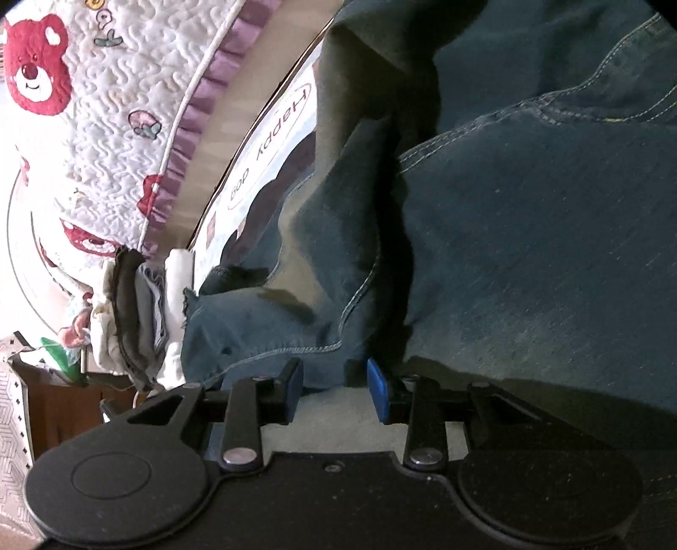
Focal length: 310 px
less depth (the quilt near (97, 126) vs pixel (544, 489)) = pixel (544, 489)
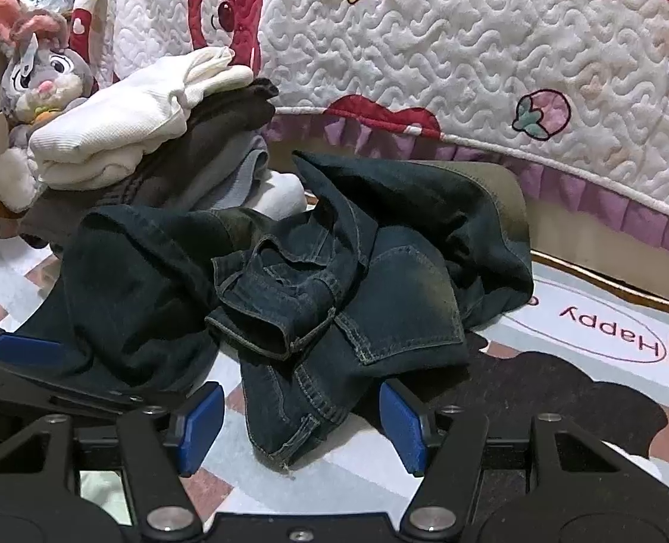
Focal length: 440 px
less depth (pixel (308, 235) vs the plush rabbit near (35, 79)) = pixel (308, 235)
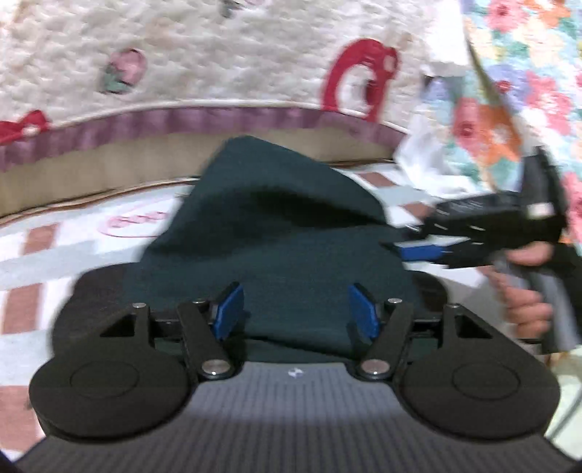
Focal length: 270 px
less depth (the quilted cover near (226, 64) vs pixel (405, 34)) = quilted cover near (226, 64)
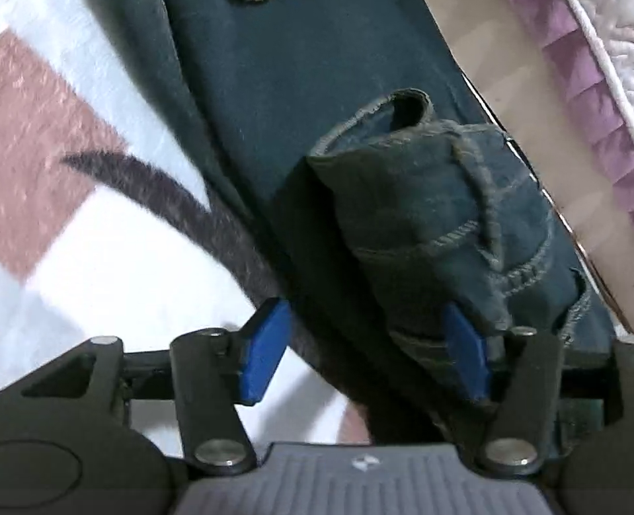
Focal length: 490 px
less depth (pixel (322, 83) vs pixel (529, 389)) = pixel (529, 389)
